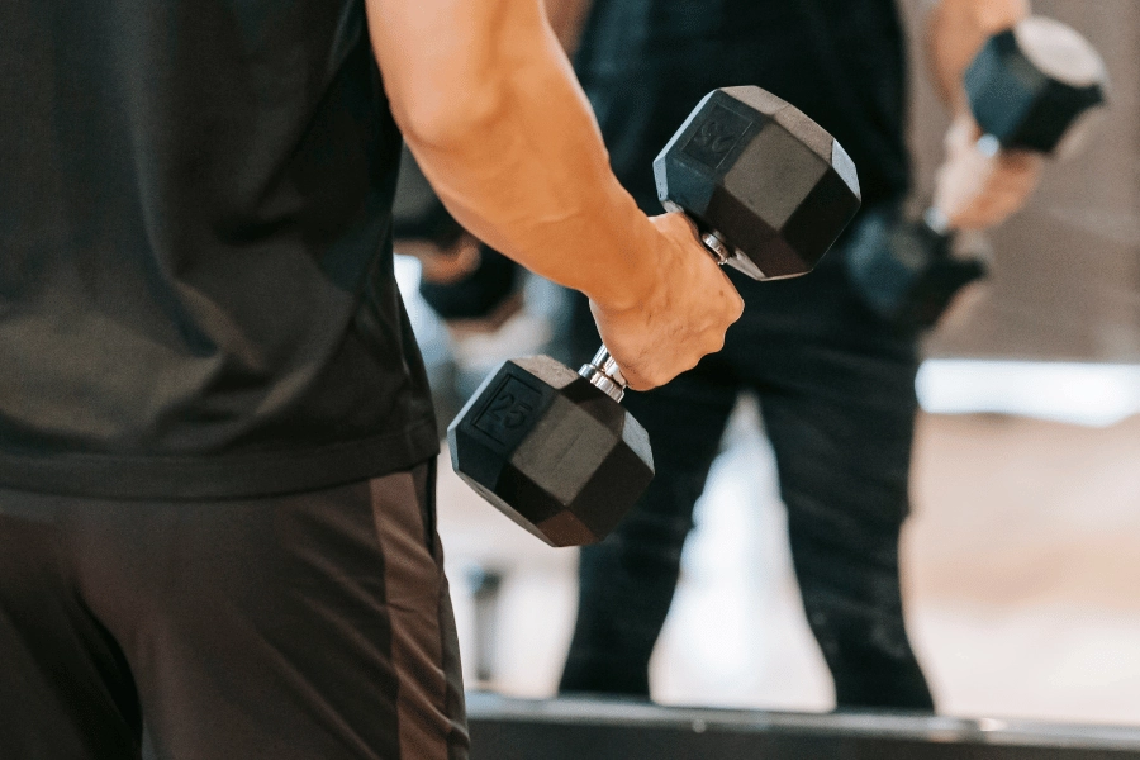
From the chrome dumbbell handle located at x=607, y=362 to the hexagonal dumbbell located at x=580, y=414 it is 0.056 metres.
The span of the chrome dumbbell handle located at x=607, y=362 along its longest direction is 0.115 metres.
Taking its longest dimension, the hexagonal dumbbell located at x=580, y=414 measures about 0.286 metres.
